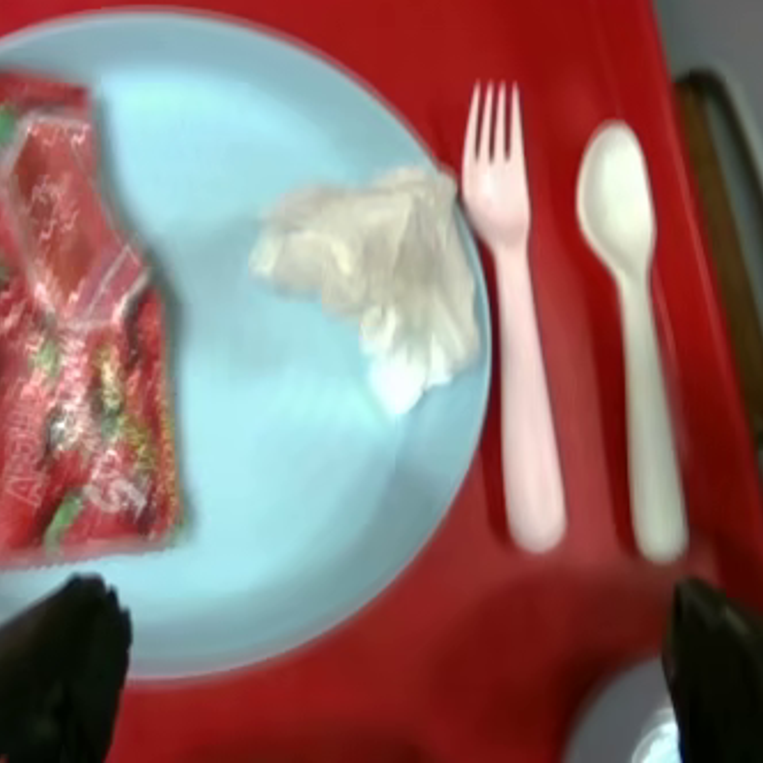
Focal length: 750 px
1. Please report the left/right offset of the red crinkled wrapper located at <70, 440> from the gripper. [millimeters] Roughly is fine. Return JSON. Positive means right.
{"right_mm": -89}
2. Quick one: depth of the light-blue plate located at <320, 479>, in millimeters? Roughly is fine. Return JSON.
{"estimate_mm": 233}
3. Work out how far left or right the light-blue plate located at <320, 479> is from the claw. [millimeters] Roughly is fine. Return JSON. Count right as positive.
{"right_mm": -23}
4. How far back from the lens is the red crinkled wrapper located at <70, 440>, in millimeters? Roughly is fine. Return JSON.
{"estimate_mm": 203}
